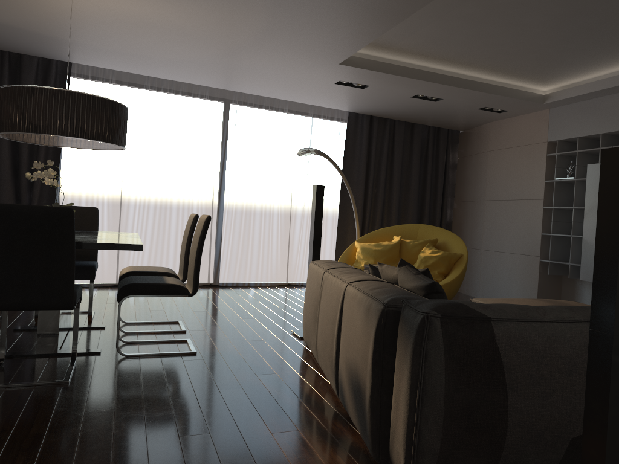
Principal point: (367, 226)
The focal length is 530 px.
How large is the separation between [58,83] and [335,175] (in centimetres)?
362

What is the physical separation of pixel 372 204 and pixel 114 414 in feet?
18.5

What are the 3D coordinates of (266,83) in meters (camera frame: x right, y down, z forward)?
(-1.16, -1.64, 6.08)

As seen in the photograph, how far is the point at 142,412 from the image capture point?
256 centimetres

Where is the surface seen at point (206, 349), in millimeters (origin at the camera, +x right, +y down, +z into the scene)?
(-1161, 882, 3817)

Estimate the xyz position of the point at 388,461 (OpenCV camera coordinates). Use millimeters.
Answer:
(80, 939, 2122)

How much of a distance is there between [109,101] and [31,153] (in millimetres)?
2937

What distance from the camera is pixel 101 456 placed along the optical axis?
209 cm

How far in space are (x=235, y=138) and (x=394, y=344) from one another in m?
5.58

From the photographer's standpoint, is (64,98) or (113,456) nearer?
(113,456)

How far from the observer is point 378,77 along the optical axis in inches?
219

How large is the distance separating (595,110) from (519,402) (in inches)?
187

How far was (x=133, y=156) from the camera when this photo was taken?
21.4 ft

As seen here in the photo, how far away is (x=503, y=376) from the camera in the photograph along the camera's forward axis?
1.91m

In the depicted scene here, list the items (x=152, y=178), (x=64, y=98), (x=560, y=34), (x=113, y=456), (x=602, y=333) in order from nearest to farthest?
(x=602, y=333), (x=113, y=456), (x=64, y=98), (x=560, y=34), (x=152, y=178)

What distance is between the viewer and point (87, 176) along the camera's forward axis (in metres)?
6.28

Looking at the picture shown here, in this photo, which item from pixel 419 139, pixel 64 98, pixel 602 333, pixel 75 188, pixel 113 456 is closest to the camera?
pixel 602 333

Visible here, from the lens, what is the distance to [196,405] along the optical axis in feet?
8.86

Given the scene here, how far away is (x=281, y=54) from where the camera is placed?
498 cm

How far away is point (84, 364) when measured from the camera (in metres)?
3.29

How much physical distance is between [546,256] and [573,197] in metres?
0.86

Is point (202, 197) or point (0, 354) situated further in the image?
point (202, 197)

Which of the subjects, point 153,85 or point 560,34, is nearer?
point 560,34
